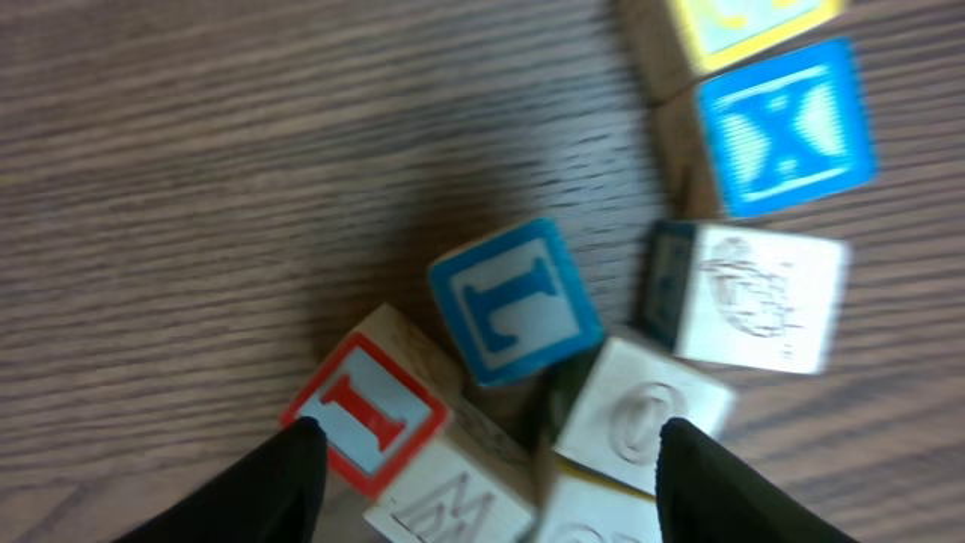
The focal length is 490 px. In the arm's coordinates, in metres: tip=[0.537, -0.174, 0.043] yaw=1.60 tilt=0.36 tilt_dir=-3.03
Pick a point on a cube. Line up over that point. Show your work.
Cube: at (507, 285)
Where the gripper would land: (485, 378)
Error right in the image ≈ 0.006 m
Error up in the image ≈ 0.031 m
Image right, in the arm's axes = (cos(yaw), sin(yaw)) = (cos(1.60), sin(1.60)) = (-0.029, 1.000)
Image up, in the arm's axes = (-sin(yaw), cos(yaw)) = (-1.000, -0.029)
Move = error right * image right + error up * image up = 0.006 * (-0.029, 1.000) + 0.031 * (-1.000, -0.029) = (-0.031, 0.005) m
New position = tip + move = (0.537, -0.174) + (-0.031, 0.005) = (0.506, -0.169) m
Distance to move = sqrt((-0.031)^2 + 0.005^2) = 0.031 m
Lined up to begin with (within 0.02 m)? 0.031 >= 0.02, so no
